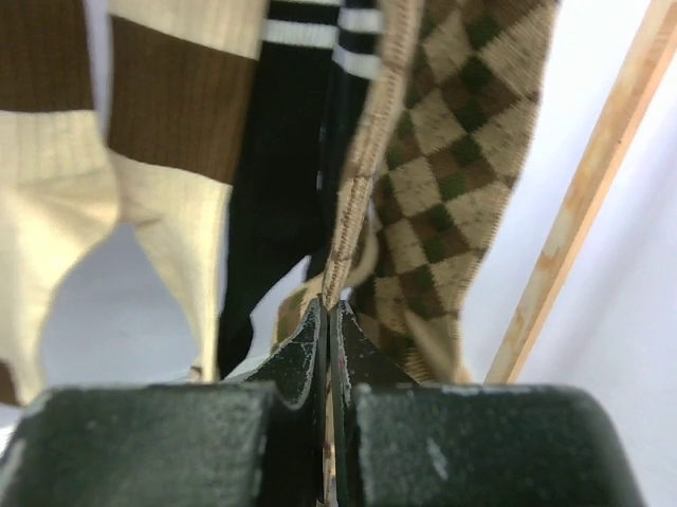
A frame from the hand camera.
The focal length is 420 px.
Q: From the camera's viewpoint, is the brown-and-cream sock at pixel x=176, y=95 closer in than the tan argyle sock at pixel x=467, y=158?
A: no
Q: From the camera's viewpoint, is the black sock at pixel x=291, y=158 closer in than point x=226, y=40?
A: no
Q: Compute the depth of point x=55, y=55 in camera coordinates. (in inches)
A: 6.8in
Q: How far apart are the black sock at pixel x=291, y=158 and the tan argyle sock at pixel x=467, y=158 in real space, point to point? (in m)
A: 0.104m
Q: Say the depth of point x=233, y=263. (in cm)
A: 24.3cm
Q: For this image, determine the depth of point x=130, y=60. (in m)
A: 0.191m
